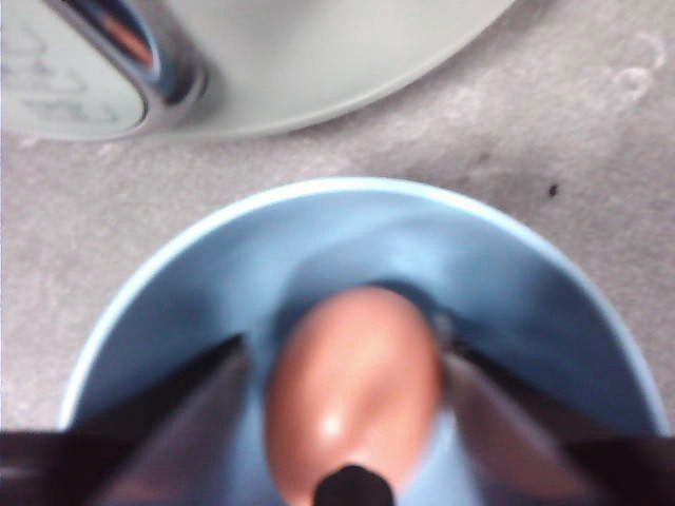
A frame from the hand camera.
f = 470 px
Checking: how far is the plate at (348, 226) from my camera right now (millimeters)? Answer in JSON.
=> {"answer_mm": 116}
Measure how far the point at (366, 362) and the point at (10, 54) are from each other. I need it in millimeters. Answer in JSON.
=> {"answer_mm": 94}
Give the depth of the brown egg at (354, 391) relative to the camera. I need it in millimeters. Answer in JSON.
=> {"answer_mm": 116}
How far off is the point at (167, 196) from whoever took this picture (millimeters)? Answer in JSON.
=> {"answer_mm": 160}
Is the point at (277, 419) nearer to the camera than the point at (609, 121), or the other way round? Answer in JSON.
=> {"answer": "point at (277, 419)"}
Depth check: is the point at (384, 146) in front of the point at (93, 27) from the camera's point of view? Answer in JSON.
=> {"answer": false}
